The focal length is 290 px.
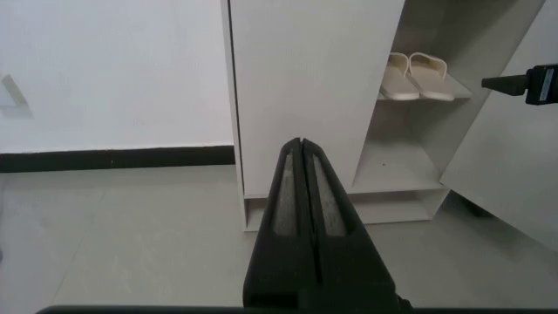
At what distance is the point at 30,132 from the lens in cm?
67.1

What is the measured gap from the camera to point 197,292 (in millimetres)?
553

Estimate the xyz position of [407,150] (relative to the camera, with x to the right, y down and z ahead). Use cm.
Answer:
(30.7, -2.1, 66.5)

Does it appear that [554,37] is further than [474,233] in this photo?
No

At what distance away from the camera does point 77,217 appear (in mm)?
657

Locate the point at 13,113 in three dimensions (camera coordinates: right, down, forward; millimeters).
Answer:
(-595, -102, 637)

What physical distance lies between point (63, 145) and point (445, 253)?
0.94 m

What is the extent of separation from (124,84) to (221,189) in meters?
0.33

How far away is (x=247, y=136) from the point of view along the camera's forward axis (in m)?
0.46

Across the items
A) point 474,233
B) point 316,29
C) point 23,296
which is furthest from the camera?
point 474,233

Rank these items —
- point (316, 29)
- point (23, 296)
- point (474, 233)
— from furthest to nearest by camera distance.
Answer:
1. point (474, 233)
2. point (23, 296)
3. point (316, 29)

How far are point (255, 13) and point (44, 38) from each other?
48.6 centimetres

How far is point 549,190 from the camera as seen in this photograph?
18.15 inches

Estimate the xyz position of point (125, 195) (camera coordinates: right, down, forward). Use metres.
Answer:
(-0.376, 0.090, 0.700)

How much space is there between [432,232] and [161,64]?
2.376ft

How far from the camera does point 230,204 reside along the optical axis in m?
0.69

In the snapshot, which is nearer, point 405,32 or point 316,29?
point 316,29

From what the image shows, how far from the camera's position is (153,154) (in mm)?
734

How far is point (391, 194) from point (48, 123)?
0.85 meters

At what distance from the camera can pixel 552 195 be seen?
0.46 metres

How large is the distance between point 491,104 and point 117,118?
763 millimetres

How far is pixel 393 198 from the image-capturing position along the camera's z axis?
71.5cm

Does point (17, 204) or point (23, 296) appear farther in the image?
point (17, 204)
